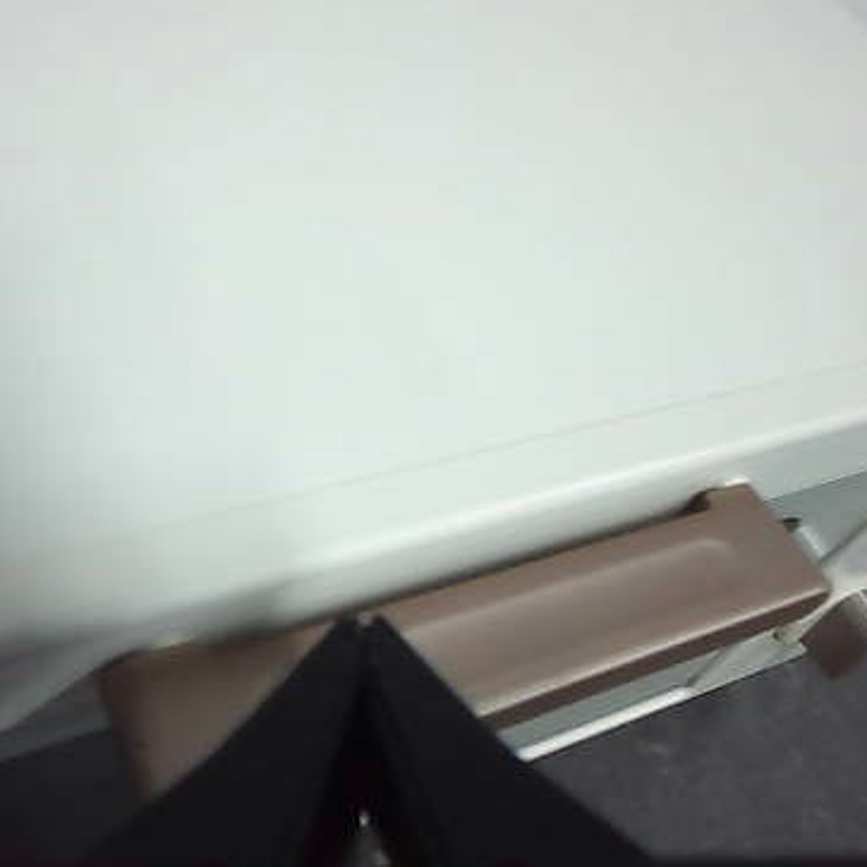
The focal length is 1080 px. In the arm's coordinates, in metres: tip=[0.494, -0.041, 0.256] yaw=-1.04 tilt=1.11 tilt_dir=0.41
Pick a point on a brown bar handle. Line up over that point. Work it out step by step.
Brown bar handle: at (537, 635)
Where the gripper would land: (320, 806)
Gap right in the picture ≈ 0.038 m
Gap up in the picture ≈ 0.037 m
Picture right, in the arm's axes = (cos(yaw), sin(yaw)) = (cos(-1.04), sin(-1.04)) = (0.506, -0.862)
Picture up, in the arm's axes = (-sin(yaw), cos(yaw)) = (0.862, 0.506)
Move = gap right × picture right + gap up × picture up = 0.038 × (0.506, -0.862) + 0.037 × (0.862, 0.506) = (0.051, -0.014) m
Goal = tip + move = (0.494, -0.041) + (0.051, -0.014) = (0.545, -0.055) m
Distance to move = √(0.051² + (-0.014)²) = 0.053 m
Lined up before the move (within 0.02 m)? 0.053 ≥ 0.02, so no
